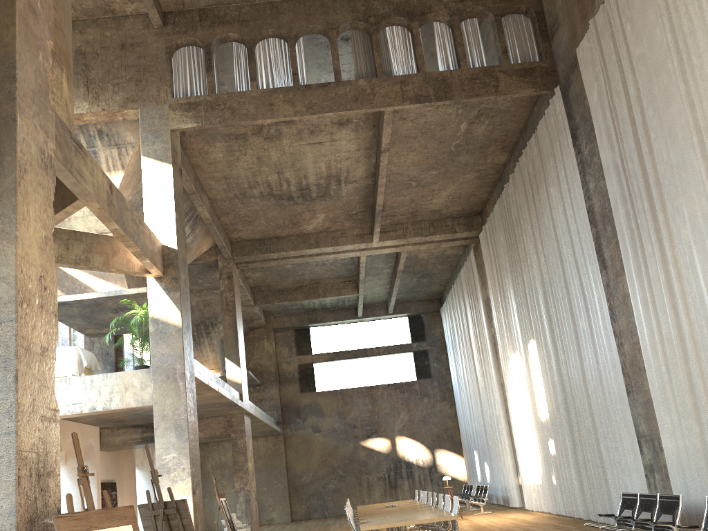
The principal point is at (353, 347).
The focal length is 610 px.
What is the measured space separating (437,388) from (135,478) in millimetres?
13888

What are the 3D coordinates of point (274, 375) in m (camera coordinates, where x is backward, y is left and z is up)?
(-27.83, 3.63, -1.26)

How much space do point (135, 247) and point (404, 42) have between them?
7405mm

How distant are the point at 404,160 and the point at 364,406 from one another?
14344mm

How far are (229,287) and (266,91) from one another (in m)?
7.82

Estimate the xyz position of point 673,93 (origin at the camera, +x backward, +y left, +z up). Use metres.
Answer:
(-8.32, -4.38, 3.48)

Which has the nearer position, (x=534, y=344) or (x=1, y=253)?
(x=1, y=253)

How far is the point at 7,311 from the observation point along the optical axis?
4.32m

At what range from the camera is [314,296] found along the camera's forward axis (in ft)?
81.1

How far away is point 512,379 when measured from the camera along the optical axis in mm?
17499

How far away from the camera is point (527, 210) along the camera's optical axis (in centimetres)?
1465

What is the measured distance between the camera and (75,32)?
1268cm

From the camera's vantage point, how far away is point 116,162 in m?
13.0

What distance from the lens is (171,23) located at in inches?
502

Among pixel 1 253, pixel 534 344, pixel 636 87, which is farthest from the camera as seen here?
pixel 534 344

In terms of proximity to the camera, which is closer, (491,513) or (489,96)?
(489,96)

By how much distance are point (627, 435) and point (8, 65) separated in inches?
411

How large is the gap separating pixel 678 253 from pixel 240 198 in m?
11.5

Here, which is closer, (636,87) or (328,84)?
(636,87)

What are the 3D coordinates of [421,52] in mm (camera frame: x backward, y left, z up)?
(-12618, -1400, 6121)

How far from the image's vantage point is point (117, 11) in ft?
41.5

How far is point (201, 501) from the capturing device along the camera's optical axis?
37.1 ft

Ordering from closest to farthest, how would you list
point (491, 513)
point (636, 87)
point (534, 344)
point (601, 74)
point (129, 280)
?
point (636, 87) < point (601, 74) < point (129, 280) < point (534, 344) < point (491, 513)
